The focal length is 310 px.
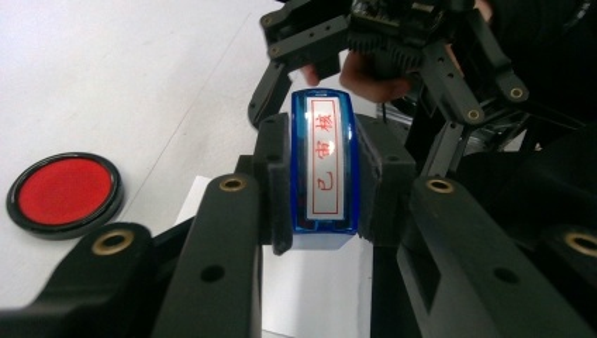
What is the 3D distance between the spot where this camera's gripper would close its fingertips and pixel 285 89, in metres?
0.091

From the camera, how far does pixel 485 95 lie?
15.6 cm

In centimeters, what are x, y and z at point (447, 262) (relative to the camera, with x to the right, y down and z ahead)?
(2.9, 1.8, 6.0)

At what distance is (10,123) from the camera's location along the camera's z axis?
0.252 metres

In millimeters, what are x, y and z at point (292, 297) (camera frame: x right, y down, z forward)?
(-5, 93, 221)

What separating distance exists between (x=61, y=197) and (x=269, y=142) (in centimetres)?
20.1

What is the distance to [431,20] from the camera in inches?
6.28

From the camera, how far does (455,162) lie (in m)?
0.149

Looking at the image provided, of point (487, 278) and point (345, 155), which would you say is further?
point (345, 155)

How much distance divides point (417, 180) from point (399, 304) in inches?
7.68

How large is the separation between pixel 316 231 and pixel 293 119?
0.129ft

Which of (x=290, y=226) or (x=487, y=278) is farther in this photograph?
(x=290, y=226)

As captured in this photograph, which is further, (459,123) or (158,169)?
(158,169)

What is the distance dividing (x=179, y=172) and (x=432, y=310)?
236 mm

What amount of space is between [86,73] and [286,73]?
240 millimetres

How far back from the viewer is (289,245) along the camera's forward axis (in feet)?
0.316

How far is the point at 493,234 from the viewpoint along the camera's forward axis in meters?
0.062

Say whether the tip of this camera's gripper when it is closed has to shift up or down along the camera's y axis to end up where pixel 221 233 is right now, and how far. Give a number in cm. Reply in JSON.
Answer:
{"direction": "down", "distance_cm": 1.8}

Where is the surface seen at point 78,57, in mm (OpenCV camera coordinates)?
(-228, -116, 313)

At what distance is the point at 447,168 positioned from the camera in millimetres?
144

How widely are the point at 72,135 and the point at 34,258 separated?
0.351 ft

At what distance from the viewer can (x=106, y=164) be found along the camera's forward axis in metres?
0.236

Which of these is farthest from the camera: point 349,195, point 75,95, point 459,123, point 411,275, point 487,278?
point 75,95

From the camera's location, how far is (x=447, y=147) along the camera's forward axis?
0.480 feet

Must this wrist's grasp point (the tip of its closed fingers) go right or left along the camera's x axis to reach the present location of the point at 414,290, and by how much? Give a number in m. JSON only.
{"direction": "right", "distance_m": 0.025}

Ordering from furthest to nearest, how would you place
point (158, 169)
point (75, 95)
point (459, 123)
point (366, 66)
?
1. point (75, 95)
2. point (158, 169)
3. point (366, 66)
4. point (459, 123)

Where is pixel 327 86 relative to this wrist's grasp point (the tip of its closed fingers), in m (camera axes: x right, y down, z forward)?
(0.031, -0.099, 0.274)
